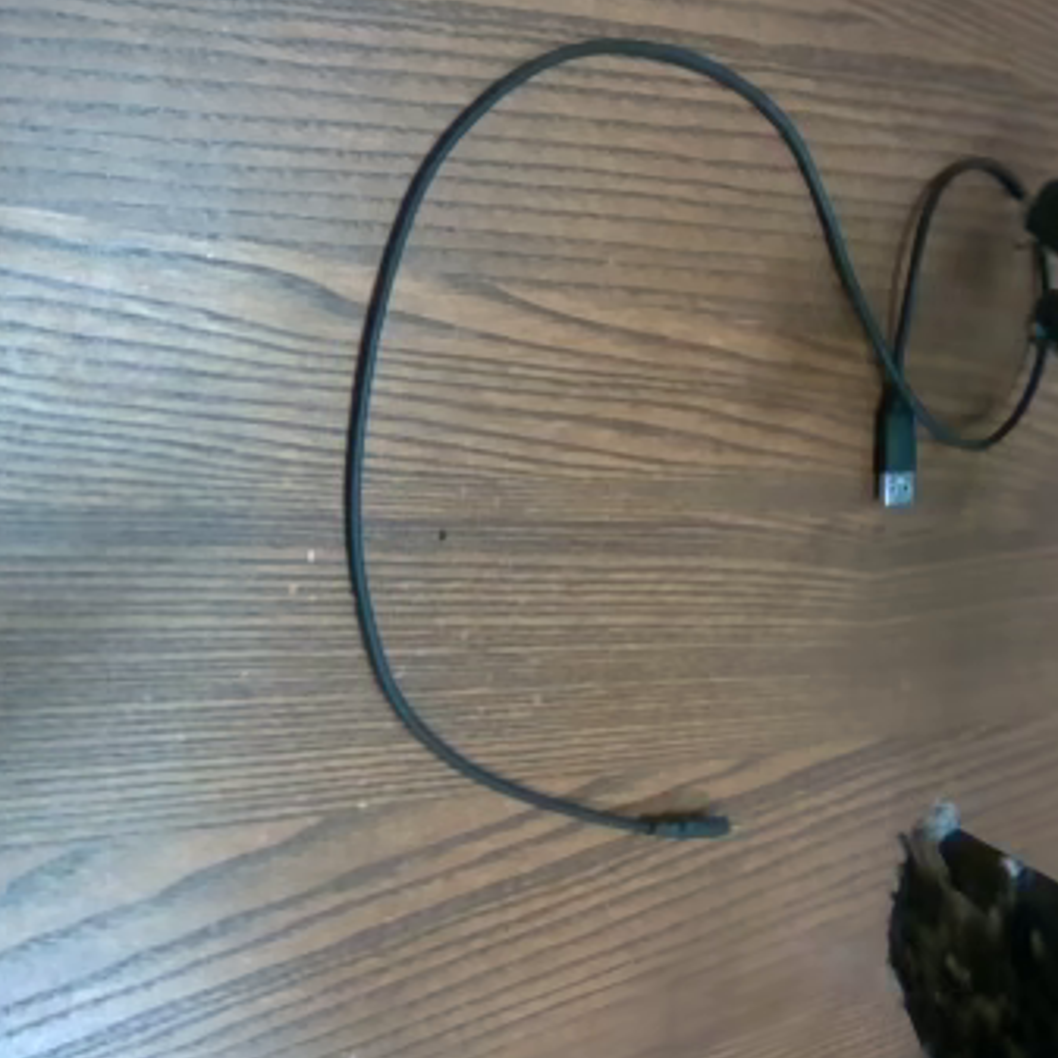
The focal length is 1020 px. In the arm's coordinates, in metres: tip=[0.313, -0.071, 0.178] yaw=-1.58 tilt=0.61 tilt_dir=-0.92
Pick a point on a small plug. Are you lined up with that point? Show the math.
Small plug: pixel (893, 419)
Where the gripper would land if it went straight down: (47, 571)
Error right in the image ≈ 0.322 m
Error up in the image ≈ 0.041 m
Image right, in the arm's axes = (cos(yaw), sin(yaw)) = (cos(-1.58), sin(-1.58)) = (-0.009, -1.000)
Image up, in the arm's axes = (-sin(yaw), cos(yaw)) = (1.000, -0.009)
Move = error right × image right + error up × image up = 0.322 × (-0.009, -1.000) + 0.041 × (1.000, -0.009) = (0.038, -0.322) m
Target = tip + move = (0.313, -0.071) + (0.038, -0.322) = (0.351, -0.393) m
Length of the move = √(0.038² + (-0.322)²) = 0.324 m
Lined up (within 0.02 m)? 0.324 ≥ 0.02, so no
